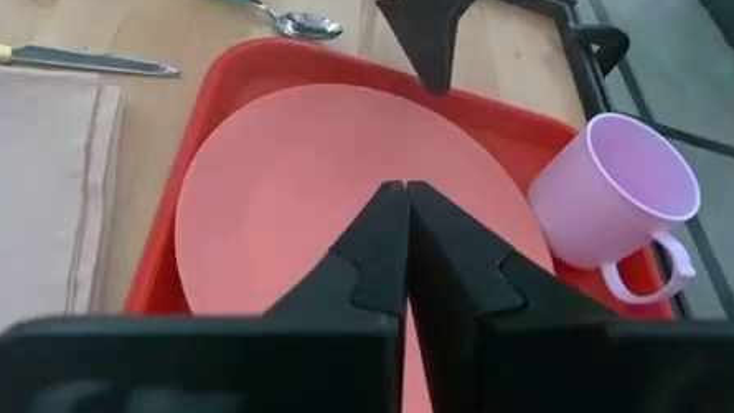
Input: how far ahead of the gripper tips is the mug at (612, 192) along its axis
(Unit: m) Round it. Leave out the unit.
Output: 0.21
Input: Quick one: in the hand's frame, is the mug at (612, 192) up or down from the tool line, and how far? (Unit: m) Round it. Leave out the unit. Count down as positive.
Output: 0.10
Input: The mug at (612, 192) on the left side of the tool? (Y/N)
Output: N
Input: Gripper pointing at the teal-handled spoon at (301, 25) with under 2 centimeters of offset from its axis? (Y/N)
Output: N
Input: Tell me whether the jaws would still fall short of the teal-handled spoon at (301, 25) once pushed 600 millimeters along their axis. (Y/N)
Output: N
